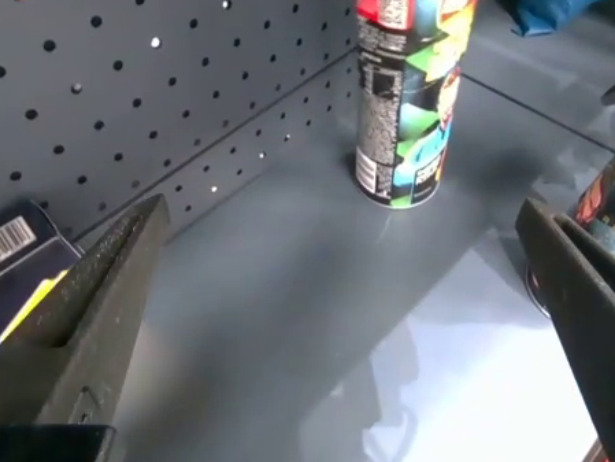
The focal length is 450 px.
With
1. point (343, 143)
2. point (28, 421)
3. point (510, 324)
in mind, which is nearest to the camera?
point (28, 421)

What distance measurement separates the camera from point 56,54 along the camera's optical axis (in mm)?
211

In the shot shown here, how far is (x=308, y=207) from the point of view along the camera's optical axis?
0.349m

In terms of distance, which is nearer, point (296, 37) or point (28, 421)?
point (28, 421)

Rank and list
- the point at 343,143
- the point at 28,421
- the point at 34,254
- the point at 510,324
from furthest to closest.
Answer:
1. the point at 343,143
2. the point at 510,324
3. the point at 34,254
4. the point at 28,421

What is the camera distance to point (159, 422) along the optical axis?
0.264 metres

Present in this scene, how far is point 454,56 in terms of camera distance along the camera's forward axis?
24.5cm

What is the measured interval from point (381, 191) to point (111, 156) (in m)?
0.181

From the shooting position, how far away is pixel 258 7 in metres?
0.275

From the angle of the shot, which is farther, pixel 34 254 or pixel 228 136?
pixel 228 136

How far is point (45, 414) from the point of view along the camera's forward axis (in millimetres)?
63

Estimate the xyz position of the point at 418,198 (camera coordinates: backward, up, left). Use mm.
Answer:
(-335, 24, -83)

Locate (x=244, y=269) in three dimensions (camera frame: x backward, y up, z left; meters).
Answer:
(-0.321, -0.028, 0.044)

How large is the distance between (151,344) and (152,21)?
19.2 cm

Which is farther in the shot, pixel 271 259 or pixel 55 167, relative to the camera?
pixel 271 259

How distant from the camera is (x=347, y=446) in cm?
25.2

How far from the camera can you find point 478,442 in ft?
0.822

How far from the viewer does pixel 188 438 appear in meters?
0.258

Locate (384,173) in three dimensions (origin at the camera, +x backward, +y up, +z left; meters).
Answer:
(-0.314, 0.039, -0.053)

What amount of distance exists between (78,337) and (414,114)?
23.2 centimetres

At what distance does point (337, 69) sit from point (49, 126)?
21.6cm

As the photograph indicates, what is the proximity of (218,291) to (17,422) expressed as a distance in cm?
25.2

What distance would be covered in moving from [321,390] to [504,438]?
107mm
